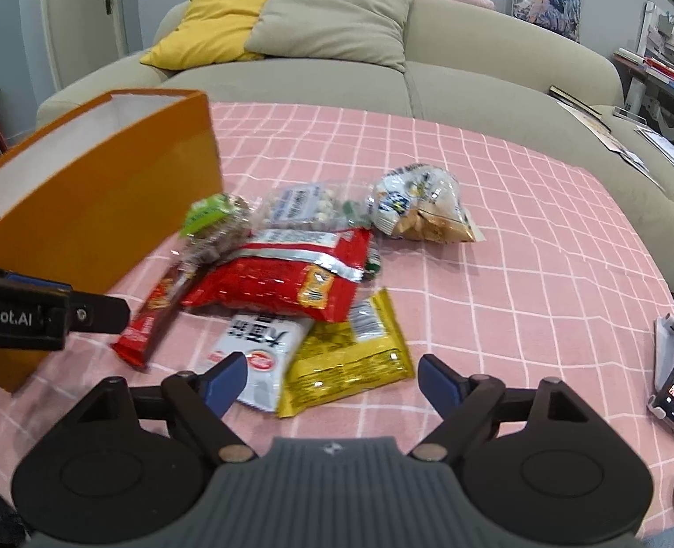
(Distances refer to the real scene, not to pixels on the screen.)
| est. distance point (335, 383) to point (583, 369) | 0.20 meters. |
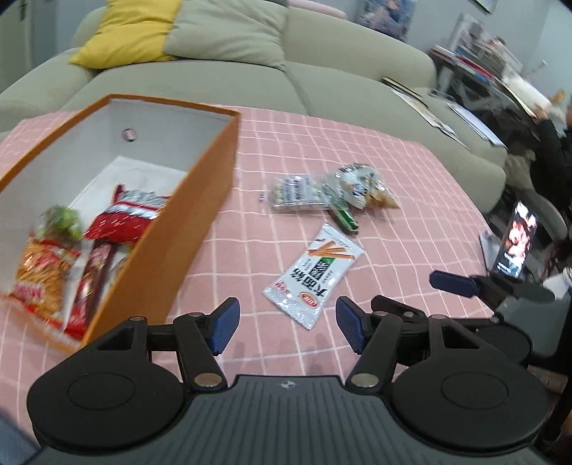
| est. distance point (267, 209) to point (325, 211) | 0.08 meters. |
